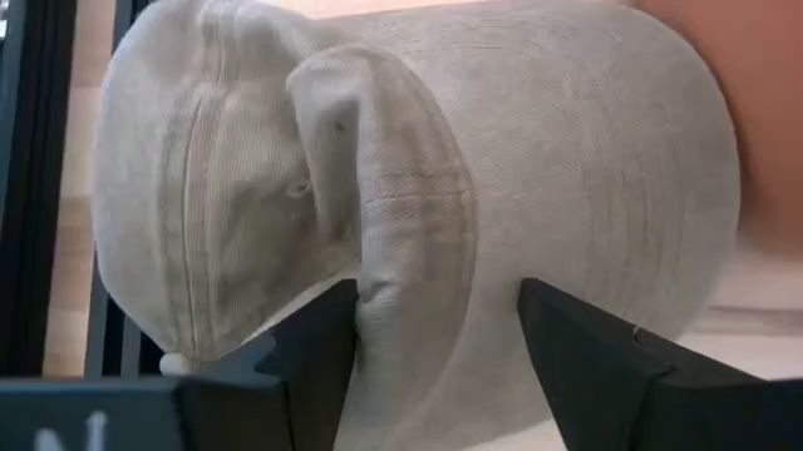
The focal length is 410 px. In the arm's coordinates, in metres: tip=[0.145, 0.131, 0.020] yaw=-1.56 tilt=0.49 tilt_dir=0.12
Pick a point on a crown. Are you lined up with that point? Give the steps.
Crown: at (402, 238)
Going straight down, the gripper lands at: (442, 300)
Offset right in the image ≈ -0.010 m
Offset up in the image ≈ 0.015 m
Image right, in the arm's axes = (cos(yaw), sin(yaw)) = (cos(-1.56), sin(-1.56)) = (0.011, -1.000)
Image up, in the arm's axes = (-sin(yaw), cos(yaw)) = (1.000, 0.011)
Move = offset right × image right + offset up × image up = -0.010 × (0.011, -1.000) + 0.015 × (1.000, 0.011) = (0.015, 0.010) m
Target = tip + move = (0.145, 0.131) + (0.015, 0.010) = (0.160, 0.141) m
Length of the move = √(0.015² + 0.010²) = 0.018 m
Lined up (within 0.02 m)? 0.018 < 0.02, so yes
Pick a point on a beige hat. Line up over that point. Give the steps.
Beige hat: at (414, 176)
Going straight down, the gripper lands at: (442, 300)
Offset right in the image ≈ -0.007 m
Offset up in the image ≈ 0.030 m
Image right, in the arm's axes = (cos(yaw), sin(yaw)) = (cos(-1.56), sin(-1.56)) = (0.011, -1.000)
Image up, in the arm's axes = (-sin(yaw), cos(yaw)) = (1.000, 0.011)
Move = offset right × image right + offset up × image up = -0.007 × (0.011, -1.000) + 0.030 × (1.000, 0.011) = (0.030, 0.007) m
Target = tip + move = (0.145, 0.131) + (0.030, 0.007) = (0.175, 0.138) m
Length of the move = √(0.030² + 0.007²) = 0.031 m
Already lined up (within 0.02 m)? 0.031 ≥ 0.02, so no
